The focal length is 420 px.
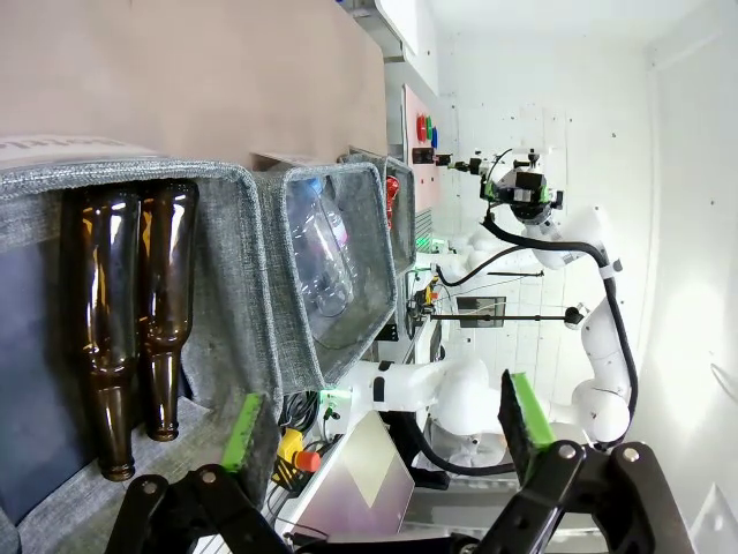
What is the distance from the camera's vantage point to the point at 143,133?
283mm

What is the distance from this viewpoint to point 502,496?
3.223 m

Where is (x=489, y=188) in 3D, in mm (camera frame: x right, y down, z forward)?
(225, -176, 746)

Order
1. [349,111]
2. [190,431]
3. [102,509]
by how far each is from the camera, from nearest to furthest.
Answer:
[102,509], [190,431], [349,111]

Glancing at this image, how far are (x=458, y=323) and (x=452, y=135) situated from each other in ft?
4.840

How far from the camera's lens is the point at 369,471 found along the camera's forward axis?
1.080m

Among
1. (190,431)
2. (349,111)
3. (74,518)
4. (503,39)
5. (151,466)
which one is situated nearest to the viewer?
(74,518)

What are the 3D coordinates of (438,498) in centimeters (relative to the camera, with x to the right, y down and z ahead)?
(59.2, 182.2, 320.4)

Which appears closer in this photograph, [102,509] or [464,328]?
[102,509]

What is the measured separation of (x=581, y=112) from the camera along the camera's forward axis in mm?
2699

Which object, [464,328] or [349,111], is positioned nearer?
[349,111]

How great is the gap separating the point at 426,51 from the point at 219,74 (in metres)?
1.927

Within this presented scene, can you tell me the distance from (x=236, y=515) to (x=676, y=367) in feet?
10.630

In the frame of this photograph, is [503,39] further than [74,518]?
Yes

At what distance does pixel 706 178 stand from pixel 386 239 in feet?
8.238

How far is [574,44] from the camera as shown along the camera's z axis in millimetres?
2557

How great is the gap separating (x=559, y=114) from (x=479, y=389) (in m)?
2.723

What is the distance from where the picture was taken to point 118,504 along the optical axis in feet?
0.759

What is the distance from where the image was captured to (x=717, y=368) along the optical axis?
181.3 cm

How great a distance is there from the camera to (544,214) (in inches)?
29.49

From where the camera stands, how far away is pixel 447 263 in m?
1.954

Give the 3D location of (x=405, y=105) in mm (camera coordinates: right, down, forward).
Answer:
(156, -762, 1684)

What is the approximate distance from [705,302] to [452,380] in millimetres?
2259
